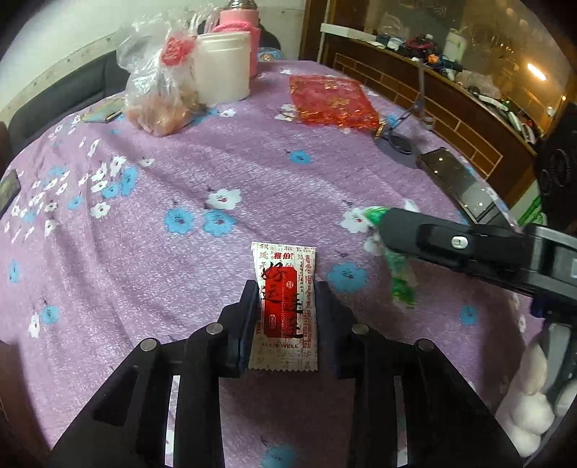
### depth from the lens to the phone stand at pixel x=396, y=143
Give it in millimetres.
~243 mm

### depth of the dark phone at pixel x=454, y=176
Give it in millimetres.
~211 mm

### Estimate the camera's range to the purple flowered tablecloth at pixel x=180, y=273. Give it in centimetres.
~12.7 cm

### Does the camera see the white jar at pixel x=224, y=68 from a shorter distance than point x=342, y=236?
no

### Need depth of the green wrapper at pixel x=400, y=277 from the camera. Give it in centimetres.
~14.3 cm

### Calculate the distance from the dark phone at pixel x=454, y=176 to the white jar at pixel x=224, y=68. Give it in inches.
~12.6 in

